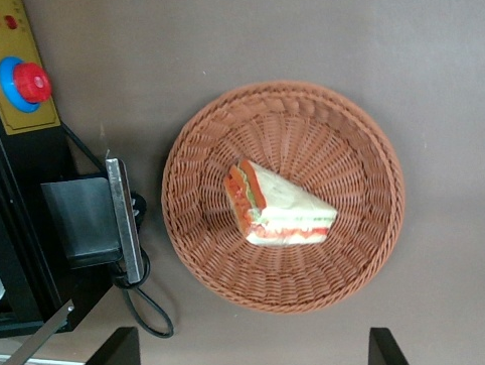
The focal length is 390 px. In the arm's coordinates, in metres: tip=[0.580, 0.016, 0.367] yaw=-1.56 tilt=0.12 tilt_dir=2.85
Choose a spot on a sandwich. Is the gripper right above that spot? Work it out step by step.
Sandwich: at (279, 208)
Where the gripper would land: (283, 181)
Gap right in the image ≈ -0.003 m
Gap up in the image ≈ -0.017 m
Image right, in the arm's axes = (cos(yaw), sin(yaw)) = (cos(-1.56), sin(-1.56)) = (0.011, -1.000)
Image up, in the arm's axes = (-sin(yaw), cos(yaw)) = (1.000, 0.011)
Move = gap right * image right + gap up * image up = -0.003 * (0.011, -1.000) + (-0.017) * (1.000, 0.011) = (-0.017, 0.003) m
New position = tip + move = (0.580, 0.016) + (-0.017, 0.003) = (0.563, 0.019) m
Distance to move = sqrt((-0.017)^2 + 0.003^2) = 0.017 m
Lined up (within 0.02 m)? 0.017 < 0.02, so yes
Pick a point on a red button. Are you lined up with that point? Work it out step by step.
Red button: at (24, 84)
Where the gripper would land: (283, 181)
Gap right in the image ≈ -0.274 m
Gap up in the image ≈ 0.111 m
Image right, in the arm's axes = (cos(yaw), sin(yaw)) = (cos(-1.56), sin(-1.56)) = (0.011, -1.000)
Image up, in the arm's axes = (-sin(yaw), cos(yaw)) = (1.000, 0.011)
Move = gap right * image right + gap up * image up = -0.274 * (0.011, -1.000) + 0.111 * (1.000, 0.011) = (0.108, 0.275) m
New position = tip + move = (0.580, 0.016) + (0.108, 0.275) = (0.688, 0.291) m
Distance to move = sqrt(0.108^2 + 0.275^2) = 0.295 m
Lined up (within 0.02 m)? 0.295 >= 0.02, so no
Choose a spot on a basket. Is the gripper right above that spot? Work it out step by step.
Basket: at (364, 162)
Where the gripper would land: (283, 181)
Gap right in the image ≈ 0.101 m
Gap up in the image ≈ 0.013 m
Image right, in the arm's axes = (cos(yaw), sin(yaw)) = (cos(-1.56), sin(-1.56)) = (0.011, -1.000)
Image up, in the arm's axes = (-sin(yaw), cos(yaw)) = (1.000, 0.011)
Move = gap right * image right + gap up * image up = 0.101 * (0.011, -1.000) + 0.013 * (1.000, 0.011) = (0.014, -0.101) m
New position = tip + move = (0.580, 0.016) + (0.014, -0.101) = (0.594, -0.085) m
Distance to move = sqrt(0.014^2 + (-0.101)^2) = 0.102 m
Lined up (within 0.02 m)? 0.102 >= 0.02, so no
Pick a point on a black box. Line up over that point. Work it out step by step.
Black box: at (88, 221)
Where the gripper would land: (283, 181)
Gap right in the image ≈ -0.243 m
Gap up in the image ≈ -0.049 m
Image right, in the arm's axes = (cos(yaw), sin(yaw)) = (cos(-1.56), sin(-1.56)) = (0.011, -1.000)
Image up, in the arm's axes = (-sin(yaw), cos(yaw)) = (1.000, 0.011)
Move = gap right * image right + gap up * image up = -0.243 * (0.011, -1.000) + (-0.049) * (1.000, 0.011) = (-0.052, 0.242) m
New position = tip + move = (0.580, 0.016) + (-0.052, 0.242) = (0.528, 0.258) m
Distance to move = sqrt((-0.052)^2 + 0.242^2) = 0.248 m
Already lined up (within 0.02 m)? 0.248 >= 0.02, so no
